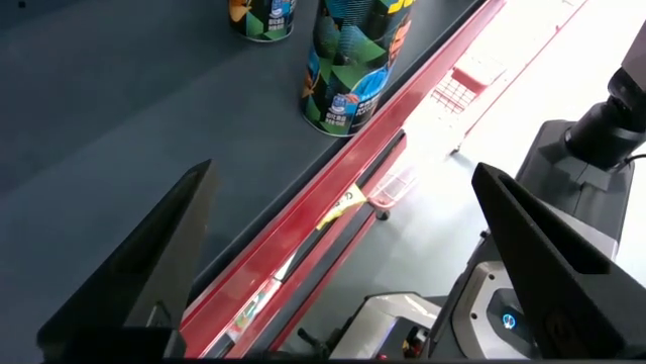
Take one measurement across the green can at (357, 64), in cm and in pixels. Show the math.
Actual size ≈ 6.2 cm
Edge pixels: (309, 54), (391, 71)
Size in the image = √((391 - 309)² + (71 - 54)²) = 84 px
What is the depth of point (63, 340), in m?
0.06
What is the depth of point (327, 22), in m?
0.21
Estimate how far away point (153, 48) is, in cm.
30.0
